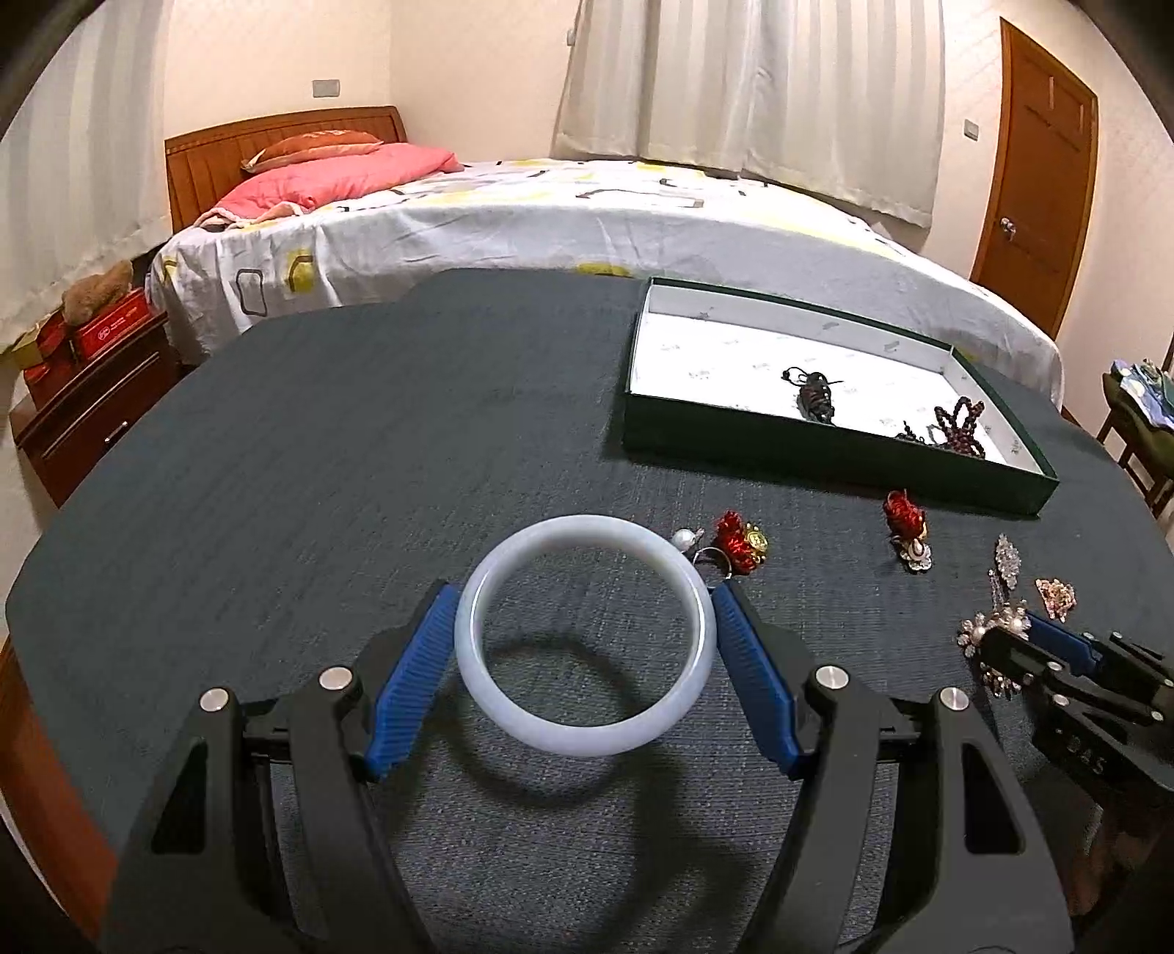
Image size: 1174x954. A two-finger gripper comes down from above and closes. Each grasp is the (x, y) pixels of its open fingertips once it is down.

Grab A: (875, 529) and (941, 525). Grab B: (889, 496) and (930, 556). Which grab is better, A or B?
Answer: A

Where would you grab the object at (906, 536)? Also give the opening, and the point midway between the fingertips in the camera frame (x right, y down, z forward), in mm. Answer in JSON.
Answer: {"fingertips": [[880, 524], [936, 525]], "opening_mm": 45, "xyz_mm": [177, 28, 201]}

